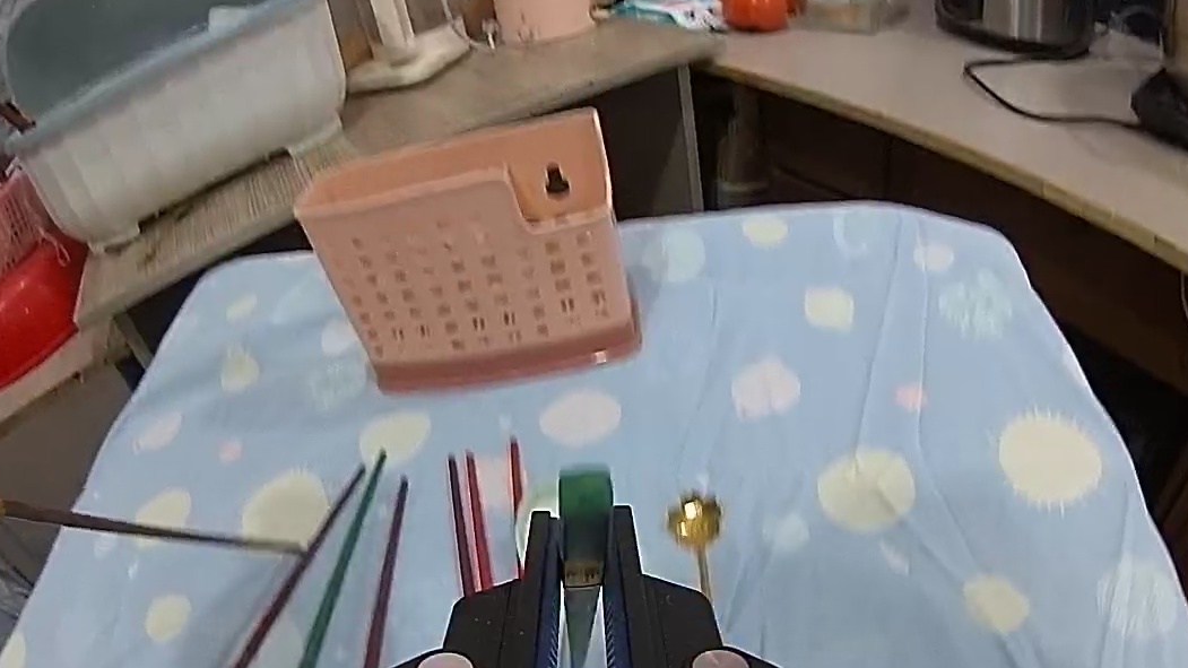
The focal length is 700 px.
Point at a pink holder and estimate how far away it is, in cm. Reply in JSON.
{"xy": [468, 258], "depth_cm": 40.4}
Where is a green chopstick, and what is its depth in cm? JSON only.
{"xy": [337, 579], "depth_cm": 36.0}
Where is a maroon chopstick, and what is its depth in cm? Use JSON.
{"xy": [268, 619], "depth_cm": 34.5}
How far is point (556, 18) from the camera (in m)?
0.892
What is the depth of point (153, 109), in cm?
59.6
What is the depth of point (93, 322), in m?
0.571
